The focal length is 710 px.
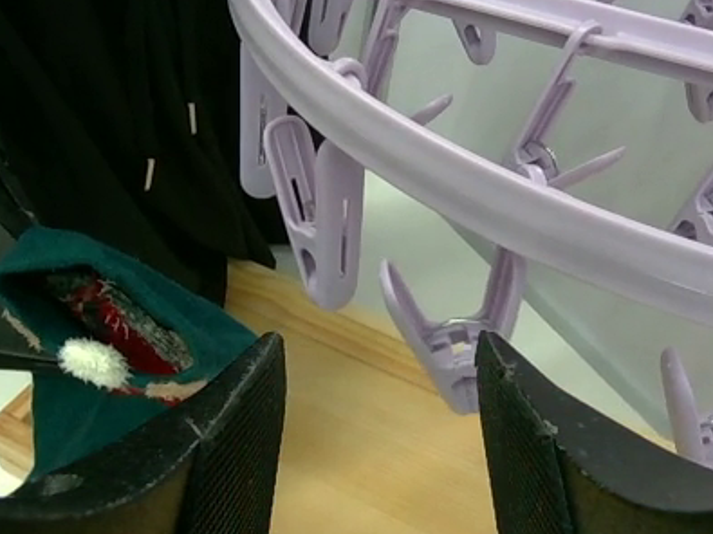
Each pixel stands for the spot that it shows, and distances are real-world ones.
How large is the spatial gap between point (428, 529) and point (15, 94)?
392 millimetres

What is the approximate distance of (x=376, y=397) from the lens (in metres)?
0.596

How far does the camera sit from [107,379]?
7.98 inches

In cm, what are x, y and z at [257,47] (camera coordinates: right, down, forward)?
(-2.5, -5.5, 17.9)

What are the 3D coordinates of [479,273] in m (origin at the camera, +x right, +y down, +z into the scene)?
(0.128, 0.007, 0.731)

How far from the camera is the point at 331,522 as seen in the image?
51.2 centimetres

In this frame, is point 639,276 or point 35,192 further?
point 35,192

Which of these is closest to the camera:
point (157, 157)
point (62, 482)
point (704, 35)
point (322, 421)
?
point (62, 482)

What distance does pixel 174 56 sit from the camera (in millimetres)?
412

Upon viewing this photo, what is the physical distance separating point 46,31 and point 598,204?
47.6cm

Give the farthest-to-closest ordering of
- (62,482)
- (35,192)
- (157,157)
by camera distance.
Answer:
(157,157)
(35,192)
(62,482)

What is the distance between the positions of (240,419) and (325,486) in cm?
44.8

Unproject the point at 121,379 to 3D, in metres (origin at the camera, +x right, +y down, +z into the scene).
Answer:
(-0.068, 0.033, 0.209)

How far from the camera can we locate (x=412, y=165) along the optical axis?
147mm

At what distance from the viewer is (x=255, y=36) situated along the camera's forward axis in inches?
7.02

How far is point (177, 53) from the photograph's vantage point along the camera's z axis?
1.351 feet

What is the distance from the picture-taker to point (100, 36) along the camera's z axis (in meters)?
0.349

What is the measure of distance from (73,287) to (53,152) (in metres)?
0.171

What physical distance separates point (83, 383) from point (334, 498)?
332 mm

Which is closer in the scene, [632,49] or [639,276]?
[639,276]

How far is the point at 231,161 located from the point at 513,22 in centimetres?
33.4

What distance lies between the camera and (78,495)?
0.243 feet

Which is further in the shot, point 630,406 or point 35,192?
point 630,406
